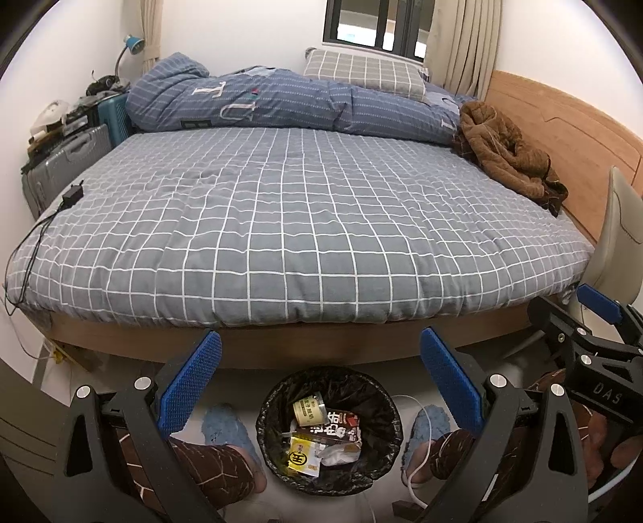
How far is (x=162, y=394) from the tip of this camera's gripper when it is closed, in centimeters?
8.7

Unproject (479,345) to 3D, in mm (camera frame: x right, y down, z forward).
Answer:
(643, 324, 801)

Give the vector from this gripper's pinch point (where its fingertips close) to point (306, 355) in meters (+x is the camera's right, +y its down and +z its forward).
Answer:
(-0.024, 0.137, 0.315)

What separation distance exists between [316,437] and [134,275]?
523mm

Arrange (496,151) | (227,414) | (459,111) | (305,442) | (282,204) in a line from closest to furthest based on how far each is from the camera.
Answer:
(282,204), (305,442), (227,414), (496,151), (459,111)

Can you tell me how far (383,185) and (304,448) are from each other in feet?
2.167

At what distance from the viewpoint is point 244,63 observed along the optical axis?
1.008 meters

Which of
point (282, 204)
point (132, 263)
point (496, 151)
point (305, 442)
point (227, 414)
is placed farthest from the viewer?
point (496, 151)

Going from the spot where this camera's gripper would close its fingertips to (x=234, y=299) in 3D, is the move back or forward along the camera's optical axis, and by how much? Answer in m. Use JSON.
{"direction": "forward", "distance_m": 0.173}

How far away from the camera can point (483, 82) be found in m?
1.004

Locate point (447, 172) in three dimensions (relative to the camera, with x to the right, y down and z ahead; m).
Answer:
(0.433, -0.311, 0.715)

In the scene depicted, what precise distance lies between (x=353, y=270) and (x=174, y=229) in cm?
28.9

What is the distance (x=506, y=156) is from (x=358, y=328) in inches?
38.74

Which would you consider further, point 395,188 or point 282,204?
point 395,188

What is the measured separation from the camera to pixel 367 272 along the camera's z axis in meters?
0.336

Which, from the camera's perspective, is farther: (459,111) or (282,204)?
(459,111)

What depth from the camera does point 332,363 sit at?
489mm

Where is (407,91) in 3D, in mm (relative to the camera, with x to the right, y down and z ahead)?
(415, -811, 903)

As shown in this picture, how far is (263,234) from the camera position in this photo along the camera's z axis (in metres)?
0.363

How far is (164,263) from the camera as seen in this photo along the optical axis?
307 mm

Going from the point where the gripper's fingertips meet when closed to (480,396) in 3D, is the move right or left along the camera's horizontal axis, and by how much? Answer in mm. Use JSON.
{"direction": "right", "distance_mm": 53}

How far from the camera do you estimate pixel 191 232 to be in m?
0.355

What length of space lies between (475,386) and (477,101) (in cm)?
130.4

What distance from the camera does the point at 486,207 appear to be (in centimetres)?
54.5

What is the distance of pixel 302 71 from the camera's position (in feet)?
3.360

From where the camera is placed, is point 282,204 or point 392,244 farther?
point 282,204

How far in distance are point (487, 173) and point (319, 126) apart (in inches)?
28.99
